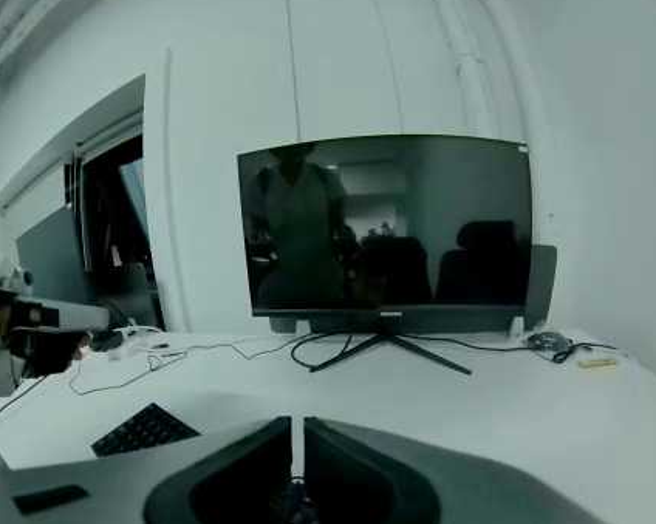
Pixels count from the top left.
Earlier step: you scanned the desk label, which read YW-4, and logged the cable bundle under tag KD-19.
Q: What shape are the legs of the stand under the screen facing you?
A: The legs spread out in an upside-down V shape.
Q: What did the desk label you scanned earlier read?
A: YW-4
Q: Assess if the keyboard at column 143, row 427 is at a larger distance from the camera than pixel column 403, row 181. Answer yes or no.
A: No.
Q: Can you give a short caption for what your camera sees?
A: Switched-off monitor on a white desk
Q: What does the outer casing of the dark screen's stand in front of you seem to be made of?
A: Black plastic or painted metal
